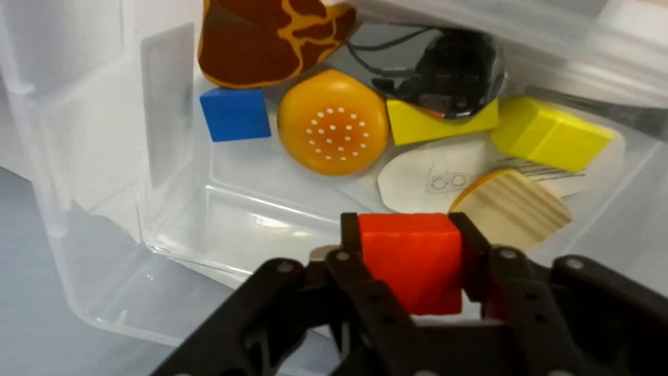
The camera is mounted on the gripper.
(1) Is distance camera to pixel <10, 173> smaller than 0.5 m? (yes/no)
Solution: Yes
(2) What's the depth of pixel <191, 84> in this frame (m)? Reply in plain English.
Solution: The distance between the lens and pixel <191, 84> is 0.232 m.
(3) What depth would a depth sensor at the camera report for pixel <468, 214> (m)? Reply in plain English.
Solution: Along the camera's viewing axis, pixel <468, 214> is 0.264 m out.
